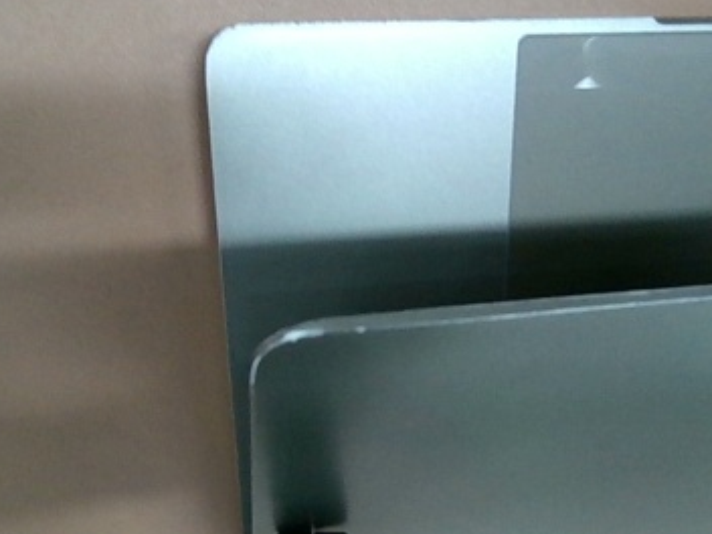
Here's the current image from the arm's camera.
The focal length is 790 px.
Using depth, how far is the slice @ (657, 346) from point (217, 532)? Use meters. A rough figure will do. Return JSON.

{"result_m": null}

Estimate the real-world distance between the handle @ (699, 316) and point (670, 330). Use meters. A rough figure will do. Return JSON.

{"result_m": null}

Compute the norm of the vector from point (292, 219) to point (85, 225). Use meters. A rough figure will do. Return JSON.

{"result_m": 0.06}

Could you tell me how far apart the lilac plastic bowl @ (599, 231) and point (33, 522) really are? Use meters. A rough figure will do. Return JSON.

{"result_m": null}

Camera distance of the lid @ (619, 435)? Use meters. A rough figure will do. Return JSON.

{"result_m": 0.17}

